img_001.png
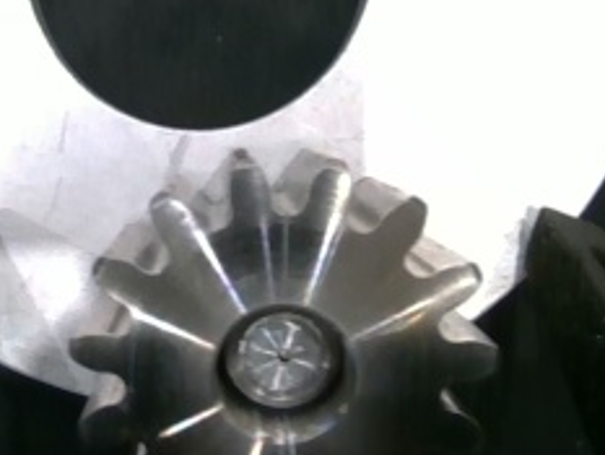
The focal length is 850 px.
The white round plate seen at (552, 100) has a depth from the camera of 13.0 cm.
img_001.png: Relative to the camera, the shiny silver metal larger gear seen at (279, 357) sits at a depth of 10.3 cm.
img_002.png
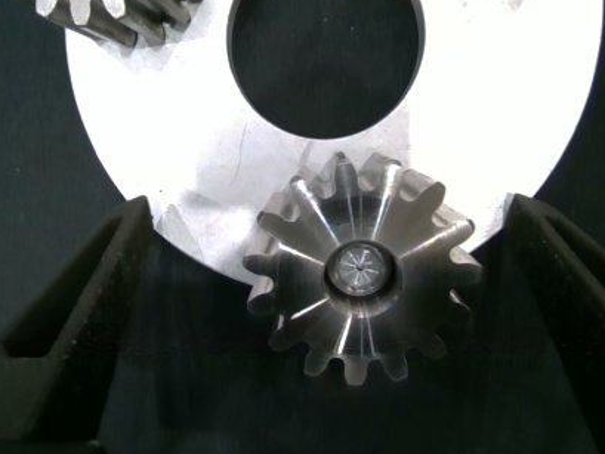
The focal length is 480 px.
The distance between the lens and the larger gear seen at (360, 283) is 10.4 cm.
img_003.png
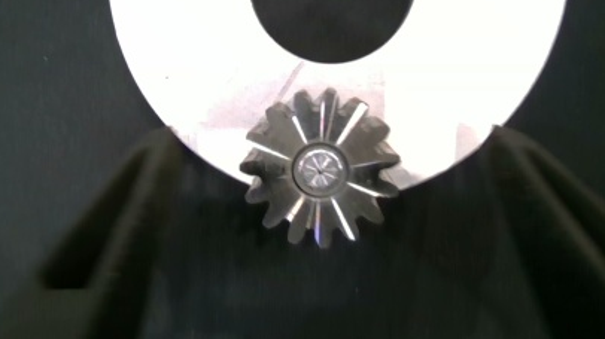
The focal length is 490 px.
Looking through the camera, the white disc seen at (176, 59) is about 14.8 cm away.
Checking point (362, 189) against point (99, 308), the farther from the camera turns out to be point (362, 189).
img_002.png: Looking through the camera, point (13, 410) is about 6.6 cm away.
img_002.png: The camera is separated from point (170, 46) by 12.1 cm.
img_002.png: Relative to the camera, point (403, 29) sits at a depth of 12.6 cm.
